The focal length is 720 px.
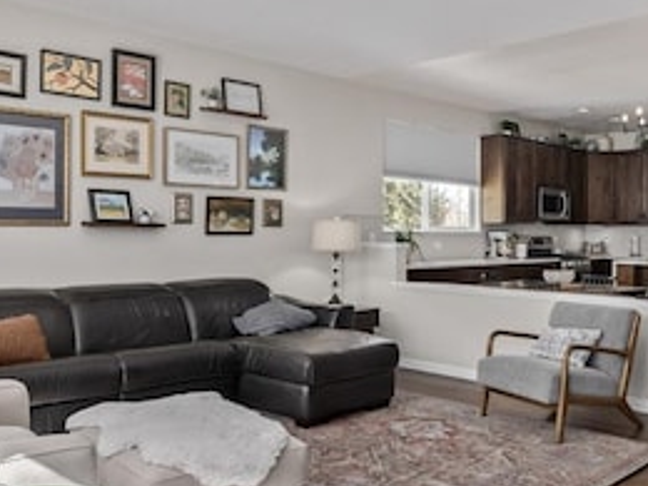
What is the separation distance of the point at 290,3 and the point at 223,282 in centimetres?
218

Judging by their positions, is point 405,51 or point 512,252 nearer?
point 405,51

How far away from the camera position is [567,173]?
9442mm

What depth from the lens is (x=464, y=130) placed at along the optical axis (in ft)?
27.4

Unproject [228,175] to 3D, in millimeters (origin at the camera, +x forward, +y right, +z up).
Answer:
(5854, -773, 553)

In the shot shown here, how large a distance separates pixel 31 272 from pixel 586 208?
750 cm

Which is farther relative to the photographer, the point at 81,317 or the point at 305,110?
the point at 305,110

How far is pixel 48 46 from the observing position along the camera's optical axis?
190 inches

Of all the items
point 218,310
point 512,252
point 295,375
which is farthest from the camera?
point 512,252

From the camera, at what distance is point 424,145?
7827mm

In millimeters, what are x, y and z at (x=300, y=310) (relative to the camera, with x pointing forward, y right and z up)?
(5443, -171, -505)

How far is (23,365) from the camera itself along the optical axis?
13.3 ft

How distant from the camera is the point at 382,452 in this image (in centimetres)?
396

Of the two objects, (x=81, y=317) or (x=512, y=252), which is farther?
(x=512, y=252)

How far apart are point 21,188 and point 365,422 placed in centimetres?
269

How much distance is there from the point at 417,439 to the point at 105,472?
2.12 metres

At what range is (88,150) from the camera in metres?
5.04

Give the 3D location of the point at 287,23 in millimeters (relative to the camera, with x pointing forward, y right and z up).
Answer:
(4885, -241, 1506)

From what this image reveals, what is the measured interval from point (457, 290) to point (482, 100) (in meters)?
2.89

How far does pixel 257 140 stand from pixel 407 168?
6.91 feet

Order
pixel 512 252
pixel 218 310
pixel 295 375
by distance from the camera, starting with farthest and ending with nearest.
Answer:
pixel 512 252 > pixel 218 310 > pixel 295 375

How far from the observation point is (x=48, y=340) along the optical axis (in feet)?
14.6

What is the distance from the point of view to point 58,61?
4.88 meters
